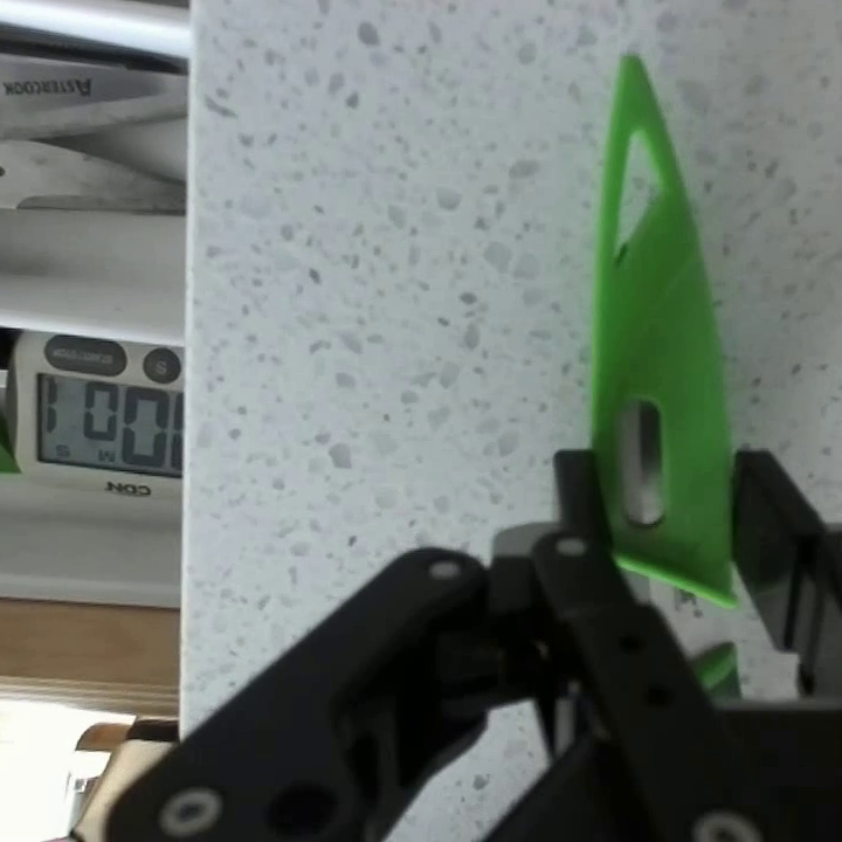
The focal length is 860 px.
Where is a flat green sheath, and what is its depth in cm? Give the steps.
Position in the image: (668, 316)
Opposite edges: (648, 74), (666, 584)
Apparent size = √((666 − 648)² + (584 − 74)²) = 510 px
Physical size ≈ 9.1 cm
Distance from the camera = focal length × physical size / apparent size = 860 × 9.1 / 510 = 15.3 cm
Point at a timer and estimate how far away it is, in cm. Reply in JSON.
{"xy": [107, 402], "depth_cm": 30.9}
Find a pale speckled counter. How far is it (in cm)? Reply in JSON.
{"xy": [405, 294], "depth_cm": 16.5}
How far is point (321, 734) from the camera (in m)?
0.09
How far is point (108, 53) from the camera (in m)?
0.27
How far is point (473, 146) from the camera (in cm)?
15.8
